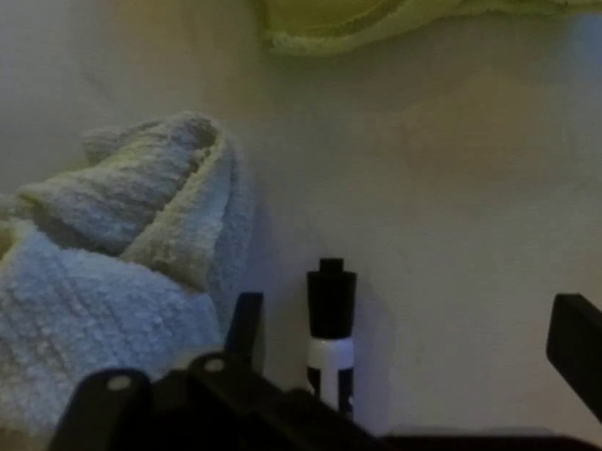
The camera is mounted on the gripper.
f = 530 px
Point (529, 425) is at a depth of 20.4 centimeters.
Relative to the camera, point (597, 361) sits at a depth of 13.3 centimeters.
The straight-line distance between point (253, 110) and the black-capped marker at pixel (330, 334) is 8.9 centimeters.
The estimated distance from point (597, 361) to point (306, 318) is 10.1 centimeters.
Straight-line distance, point (529, 425) to point (504, 268): 6.1 centimeters.
